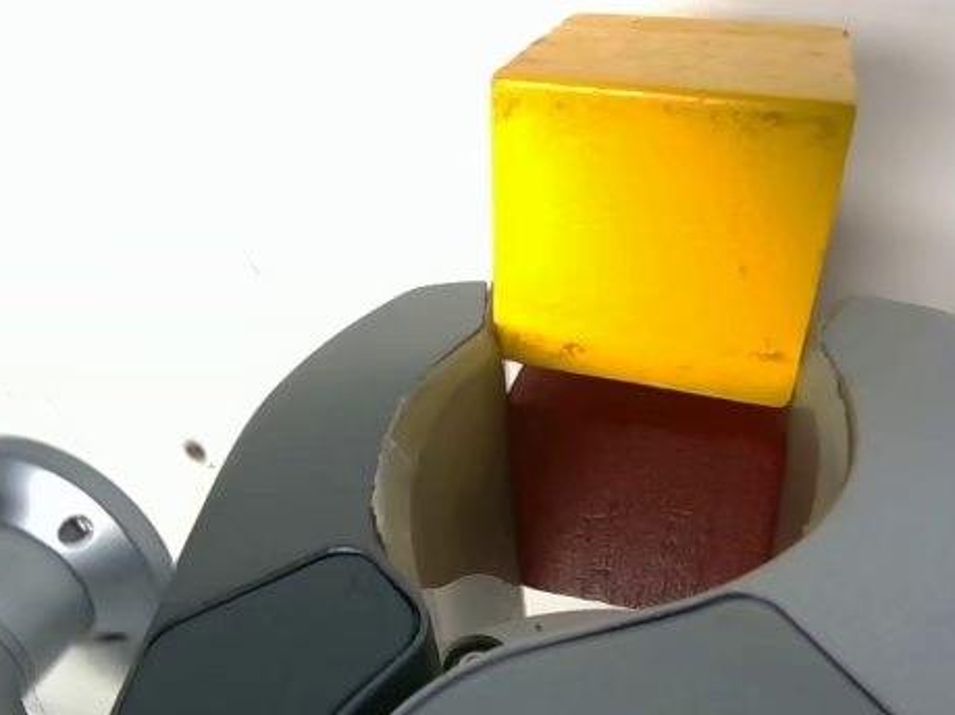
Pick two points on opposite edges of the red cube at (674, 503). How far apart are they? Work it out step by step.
Real size ≈ 3.7 cm
Endpoints: (513, 476), (776, 520)
Apparent size = √((776 - 513)² + (520 - 476)²) = 267 px
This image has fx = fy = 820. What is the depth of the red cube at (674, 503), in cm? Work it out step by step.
Depth = focal length · real size / apparent size = 820 · 3.7 / 267 = 11.4 cm
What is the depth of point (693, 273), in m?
0.096
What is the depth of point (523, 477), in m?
0.120
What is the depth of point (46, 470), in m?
0.302
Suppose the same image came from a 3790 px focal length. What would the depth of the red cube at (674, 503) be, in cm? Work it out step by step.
Depth = focal length · real size / apparent size = 3790 · 3.7 / 267 = 52.5 cm
